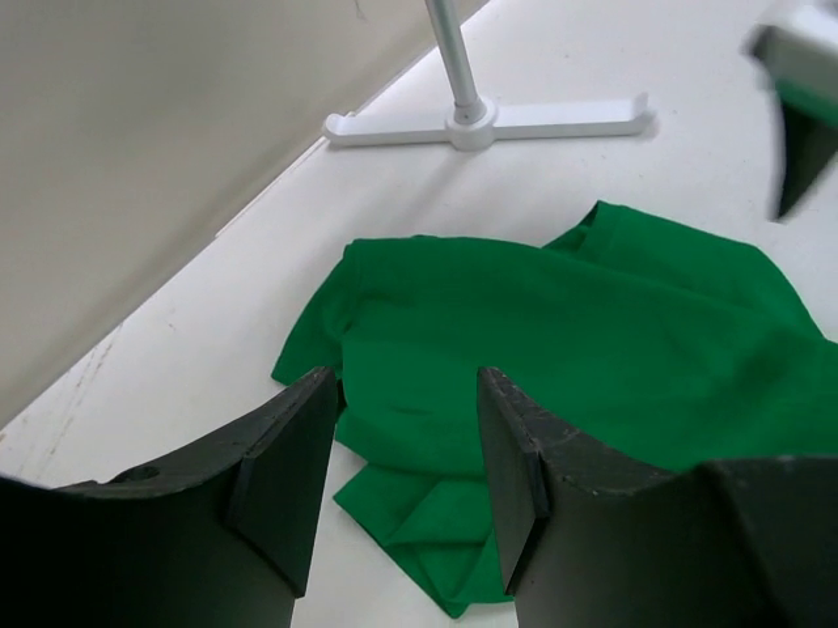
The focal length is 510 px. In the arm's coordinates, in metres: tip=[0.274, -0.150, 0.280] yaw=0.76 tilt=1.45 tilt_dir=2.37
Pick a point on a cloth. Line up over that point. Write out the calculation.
Cloth: pixel (647, 327)
Spot straight below the gripper: (525, 530)
Error right in the picture ~ 0.108 m
Error up in the picture ~ 0.130 m
Picture right, in the arm's axes = (cos(yaw), sin(yaw)) = (cos(0.76), sin(0.76)) = (0.725, 0.689)
Picture up, in the arm's axes = (-sin(yaw), cos(yaw)) = (-0.689, 0.725)
Move = error right * picture right + error up * picture up = 0.108 * (0.725, 0.689) + 0.130 * (-0.689, 0.725) = (-0.011, 0.169) m
Goal = tip + move = (0.274, -0.150) + (-0.011, 0.169) = (0.263, 0.019) m
Length of the move = sqrt((-0.011)**2 + 0.169**2) = 0.169 m
Lined up to begin with (within 0.02 m)? 0.169 >= 0.02, so no
